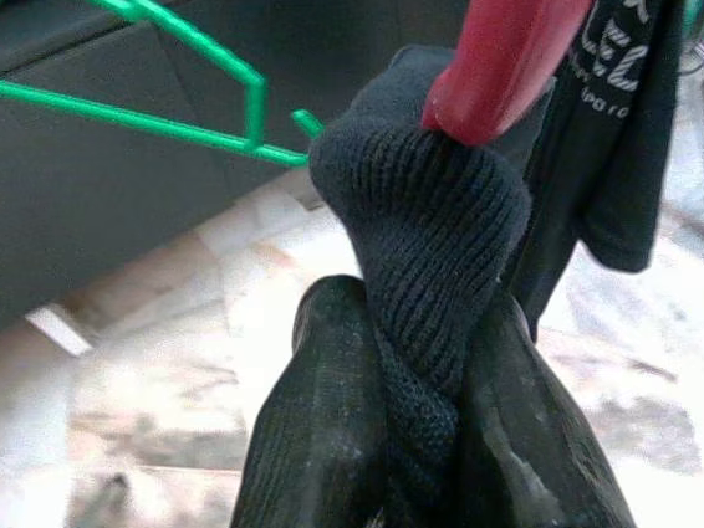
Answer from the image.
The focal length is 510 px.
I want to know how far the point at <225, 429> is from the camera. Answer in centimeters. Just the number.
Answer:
83.2
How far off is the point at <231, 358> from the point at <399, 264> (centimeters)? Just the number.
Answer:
89.5
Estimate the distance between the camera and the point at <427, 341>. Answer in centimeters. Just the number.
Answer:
6.6
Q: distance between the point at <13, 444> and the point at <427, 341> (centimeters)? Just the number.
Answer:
106.0
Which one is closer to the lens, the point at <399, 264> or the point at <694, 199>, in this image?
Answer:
point at <399, 264>
